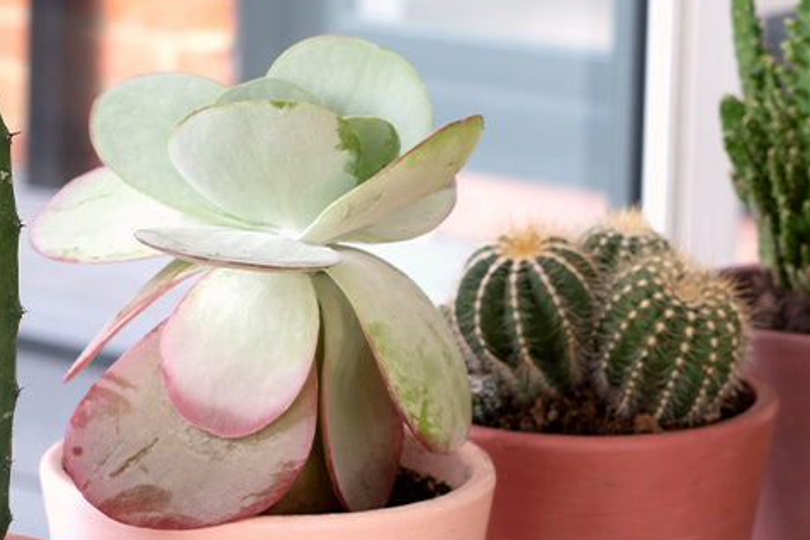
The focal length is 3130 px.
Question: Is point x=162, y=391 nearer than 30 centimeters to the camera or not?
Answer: no

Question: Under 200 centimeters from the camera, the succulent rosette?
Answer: yes

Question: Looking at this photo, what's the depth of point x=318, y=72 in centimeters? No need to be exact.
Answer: 77

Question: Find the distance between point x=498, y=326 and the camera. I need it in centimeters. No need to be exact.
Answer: 85

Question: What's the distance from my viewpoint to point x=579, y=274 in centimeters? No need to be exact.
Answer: 86

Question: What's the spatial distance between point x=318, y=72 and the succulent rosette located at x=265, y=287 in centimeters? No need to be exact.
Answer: 6

